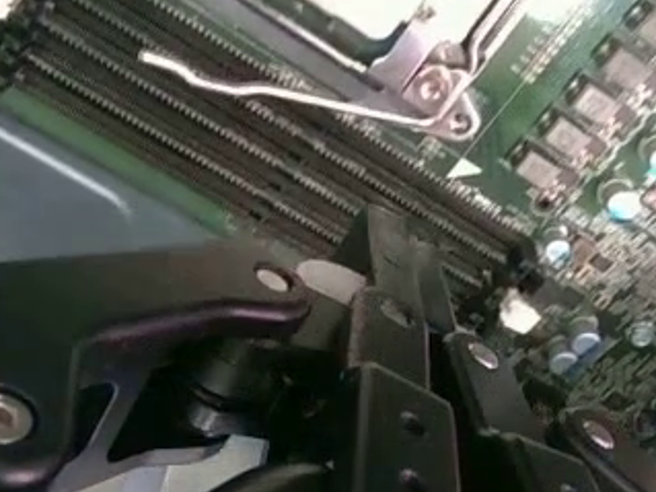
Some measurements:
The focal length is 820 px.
distance from the surface at (x=95, y=153) to the surface at (x=599, y=418) is roughly 15.1 centimetres
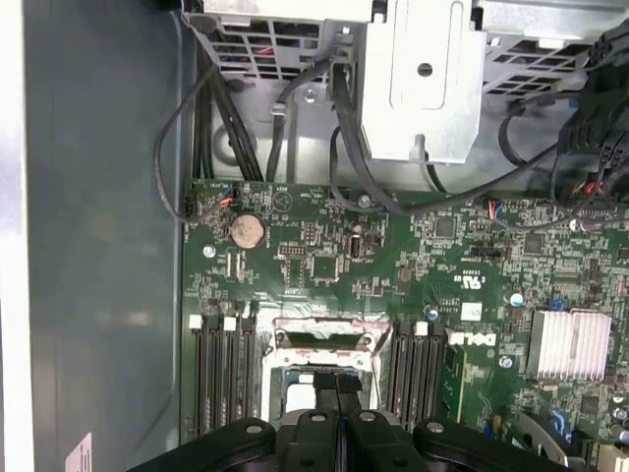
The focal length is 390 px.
distance from the surface at (x=158, y=379) to the surface at (x=261, y=128) is roughly 16.4 centimetres
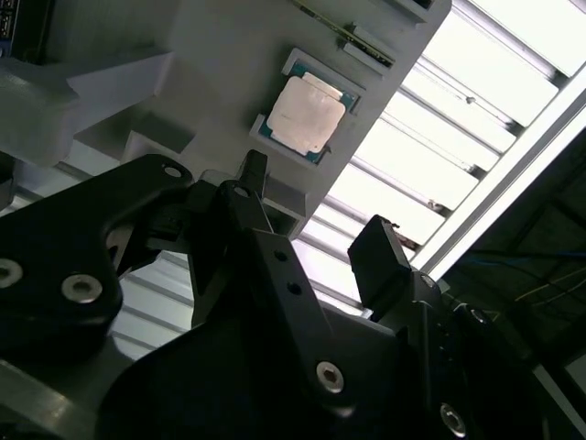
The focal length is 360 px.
distance from the surface at (x=178, y=22) to the surface at (x=493, y=250) is roughly 128.4 centimetres
